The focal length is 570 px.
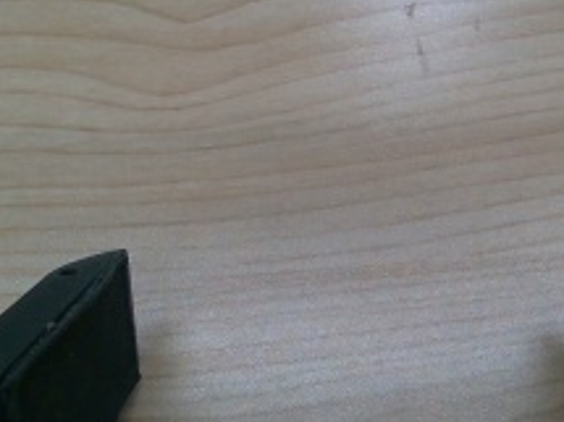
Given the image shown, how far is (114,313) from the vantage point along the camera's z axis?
3.22 inches

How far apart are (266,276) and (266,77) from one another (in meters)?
0.052

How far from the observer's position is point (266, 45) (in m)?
0.142

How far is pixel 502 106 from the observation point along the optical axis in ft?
0.423

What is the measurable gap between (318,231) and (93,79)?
0.220ft

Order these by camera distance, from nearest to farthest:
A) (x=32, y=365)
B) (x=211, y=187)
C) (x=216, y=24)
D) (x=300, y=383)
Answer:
(x=32, y=365), (x=300, y=383), (x=211, y=187), (x=216, y=24)

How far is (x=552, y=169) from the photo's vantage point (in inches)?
4.68

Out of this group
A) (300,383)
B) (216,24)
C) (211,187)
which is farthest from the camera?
(216,24)

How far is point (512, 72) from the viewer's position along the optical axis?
0.134 metres

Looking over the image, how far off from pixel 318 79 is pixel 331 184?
1.18 inches

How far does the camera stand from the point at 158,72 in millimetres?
139

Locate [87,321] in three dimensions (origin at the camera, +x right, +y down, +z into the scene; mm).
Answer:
(-25, 14, 75)

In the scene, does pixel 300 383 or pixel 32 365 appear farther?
pixel 300 383

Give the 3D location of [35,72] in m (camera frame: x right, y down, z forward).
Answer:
(-0.058, -0.033, 0.141)

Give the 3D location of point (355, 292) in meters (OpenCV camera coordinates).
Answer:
(0.014, 0.015, 0.106)

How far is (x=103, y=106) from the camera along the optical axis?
0.134 meters

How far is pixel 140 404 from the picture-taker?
0.319 feet

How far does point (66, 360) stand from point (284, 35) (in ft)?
0.328

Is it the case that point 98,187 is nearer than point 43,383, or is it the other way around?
point 43,383

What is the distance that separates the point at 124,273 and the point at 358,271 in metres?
0.044

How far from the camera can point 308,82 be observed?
135 mm

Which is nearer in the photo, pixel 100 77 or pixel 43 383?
pixel 43 383

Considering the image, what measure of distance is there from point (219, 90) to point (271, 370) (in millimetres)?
68
